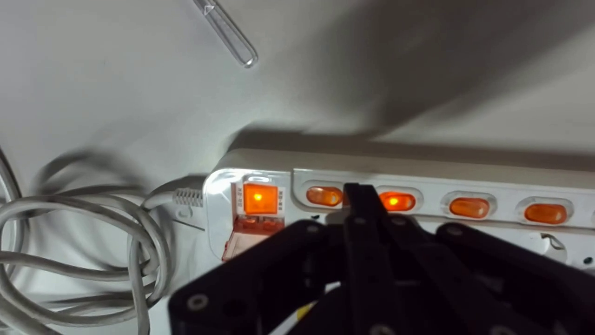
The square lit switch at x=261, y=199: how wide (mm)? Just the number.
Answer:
22
